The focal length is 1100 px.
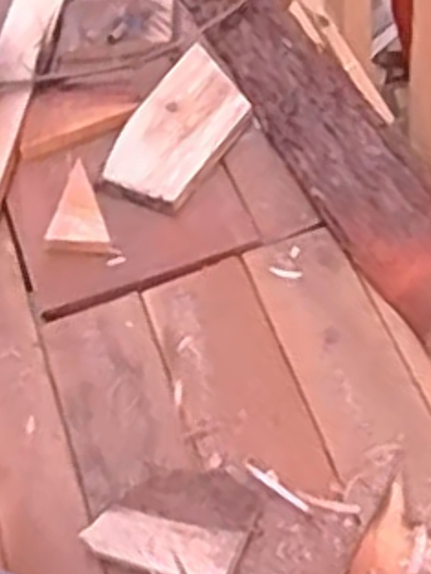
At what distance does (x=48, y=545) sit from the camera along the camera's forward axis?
2.620 ft

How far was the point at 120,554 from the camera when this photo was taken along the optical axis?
0.779 metres

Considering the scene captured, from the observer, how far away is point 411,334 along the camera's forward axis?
85.4cm

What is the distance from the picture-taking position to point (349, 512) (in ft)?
2.567

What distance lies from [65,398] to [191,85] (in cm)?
32.9

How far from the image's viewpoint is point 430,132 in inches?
36.93

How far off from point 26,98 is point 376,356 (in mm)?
423

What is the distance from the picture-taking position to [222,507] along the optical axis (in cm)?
78.8

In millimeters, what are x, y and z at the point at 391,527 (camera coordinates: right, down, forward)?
(123, 166, 770)

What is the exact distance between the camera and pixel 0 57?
1.076 meters

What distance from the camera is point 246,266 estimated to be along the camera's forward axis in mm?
918

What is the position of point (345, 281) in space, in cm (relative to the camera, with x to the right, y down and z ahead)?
(10.7, -0.5, 89.8)

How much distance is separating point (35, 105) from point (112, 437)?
0.352 metres

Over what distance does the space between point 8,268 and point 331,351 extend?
0.285 metres

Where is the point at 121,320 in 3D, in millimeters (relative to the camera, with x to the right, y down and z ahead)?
(-76, 26, 905)

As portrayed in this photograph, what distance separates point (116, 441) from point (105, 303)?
12.8 cm

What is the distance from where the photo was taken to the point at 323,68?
99.4 cm
